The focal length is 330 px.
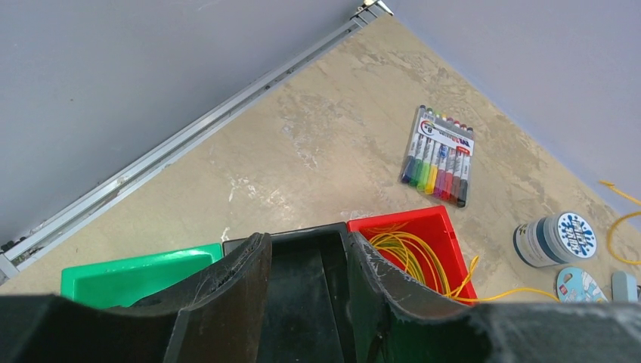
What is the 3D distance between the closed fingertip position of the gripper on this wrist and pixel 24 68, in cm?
25.6

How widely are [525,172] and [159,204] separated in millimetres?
536

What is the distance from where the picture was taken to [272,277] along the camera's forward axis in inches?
14.22

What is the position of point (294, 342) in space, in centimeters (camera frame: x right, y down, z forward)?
(-3.3, 16.7, 34.1)

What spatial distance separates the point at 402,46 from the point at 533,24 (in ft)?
0.630

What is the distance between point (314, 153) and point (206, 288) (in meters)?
0.361

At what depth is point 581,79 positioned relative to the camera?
18.15 inches

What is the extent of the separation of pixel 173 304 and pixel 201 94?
0.403 m

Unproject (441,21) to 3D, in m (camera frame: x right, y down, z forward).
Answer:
(0.196, -0.275, 0.545)

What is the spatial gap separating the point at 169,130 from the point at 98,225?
145 millimetres

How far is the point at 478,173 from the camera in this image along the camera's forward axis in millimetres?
495

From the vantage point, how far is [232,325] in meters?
0.085

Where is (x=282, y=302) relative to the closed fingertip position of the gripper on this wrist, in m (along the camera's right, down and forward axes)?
(-0.039, 0.103, 0.206)

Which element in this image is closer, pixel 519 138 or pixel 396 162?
pixel 396 162

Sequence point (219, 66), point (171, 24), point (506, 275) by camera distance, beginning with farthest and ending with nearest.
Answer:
point (506, 275), point (219, 66), point (171, 24)

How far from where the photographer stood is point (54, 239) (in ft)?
1.101

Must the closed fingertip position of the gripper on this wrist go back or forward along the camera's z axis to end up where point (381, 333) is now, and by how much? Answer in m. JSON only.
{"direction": "back", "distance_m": 0.082}

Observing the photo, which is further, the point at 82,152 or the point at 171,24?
the point at 82,152

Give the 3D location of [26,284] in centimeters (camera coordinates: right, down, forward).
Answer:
(-28.5, 9.5, 30.6)

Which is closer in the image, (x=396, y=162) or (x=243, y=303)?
(x=243, y=303)

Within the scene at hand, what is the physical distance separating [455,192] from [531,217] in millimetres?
140

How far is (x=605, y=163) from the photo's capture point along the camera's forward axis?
51.2 centimetres

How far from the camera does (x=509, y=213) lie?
1.583ft

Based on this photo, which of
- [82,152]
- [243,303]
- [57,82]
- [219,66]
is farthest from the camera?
[219,66]

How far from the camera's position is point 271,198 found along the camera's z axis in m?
0.398

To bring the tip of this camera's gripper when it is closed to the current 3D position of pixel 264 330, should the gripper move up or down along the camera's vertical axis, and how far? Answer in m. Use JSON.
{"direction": "down", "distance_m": 0.128}

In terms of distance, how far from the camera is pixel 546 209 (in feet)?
1.652
